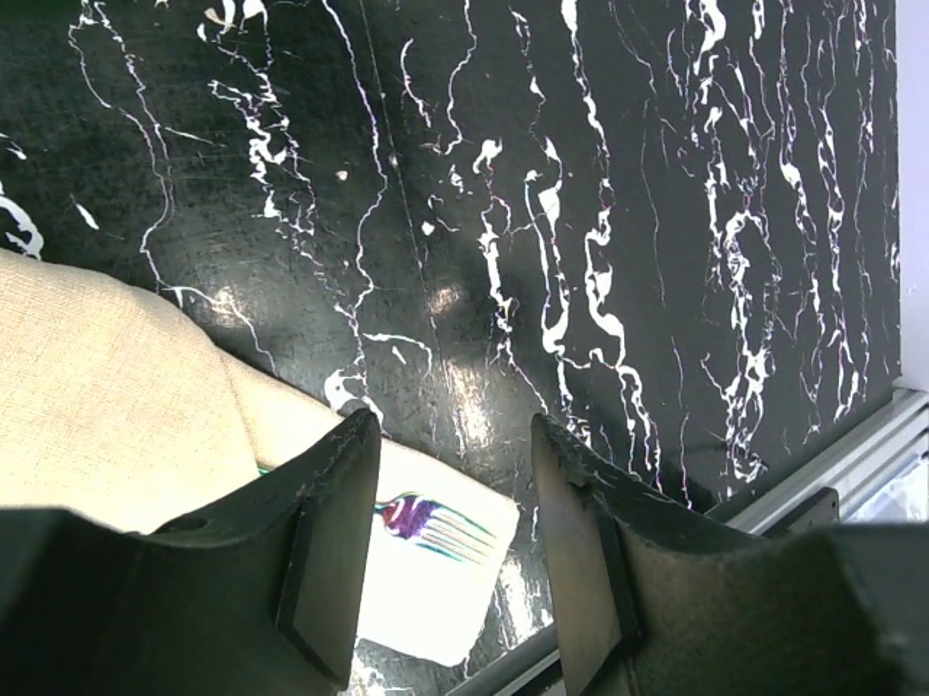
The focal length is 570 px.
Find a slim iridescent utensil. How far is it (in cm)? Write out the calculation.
Pixel: (414, 518)
Endpoints: (425, 547), (443, 504)
Apparent span = sqrt((443 - 425)^2 + (547 - 504)^2) = 47 px
Physical span: about 2.2 cm
Depth = focal length * physical span / apparent span = 570 * 2.2 / 47 = 26.7 cm
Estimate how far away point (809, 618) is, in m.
0.037
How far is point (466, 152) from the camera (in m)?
0.289
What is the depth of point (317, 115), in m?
0.249
